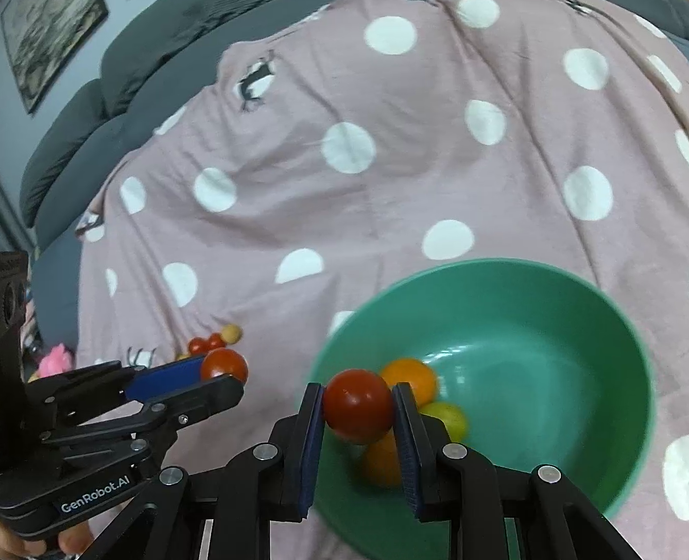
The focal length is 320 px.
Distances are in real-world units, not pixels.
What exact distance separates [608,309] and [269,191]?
0.41 m

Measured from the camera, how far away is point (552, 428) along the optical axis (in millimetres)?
165

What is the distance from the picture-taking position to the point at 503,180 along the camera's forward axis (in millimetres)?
371

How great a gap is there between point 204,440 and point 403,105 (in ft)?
1.52

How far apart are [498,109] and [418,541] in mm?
487

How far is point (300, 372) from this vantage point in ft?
1.00

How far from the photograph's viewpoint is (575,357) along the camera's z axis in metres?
0.18

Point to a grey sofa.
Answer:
[154, 44]

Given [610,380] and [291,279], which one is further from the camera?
[291,279]

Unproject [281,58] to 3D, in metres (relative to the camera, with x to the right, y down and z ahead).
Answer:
(-0.092, -0.317, 0.367)

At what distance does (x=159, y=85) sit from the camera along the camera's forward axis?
1.701ft

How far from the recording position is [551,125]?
1.013 feet

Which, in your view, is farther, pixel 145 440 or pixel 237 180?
pixel 237 180

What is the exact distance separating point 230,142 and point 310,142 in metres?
0.12

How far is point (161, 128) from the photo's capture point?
44.4 centimetres

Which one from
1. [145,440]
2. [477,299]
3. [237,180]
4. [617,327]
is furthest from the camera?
[237,180]

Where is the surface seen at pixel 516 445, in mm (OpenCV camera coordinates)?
(116, 110, 170)

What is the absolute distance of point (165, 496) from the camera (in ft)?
0.17

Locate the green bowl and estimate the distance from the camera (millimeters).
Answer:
(566, 307), 177 millimeters
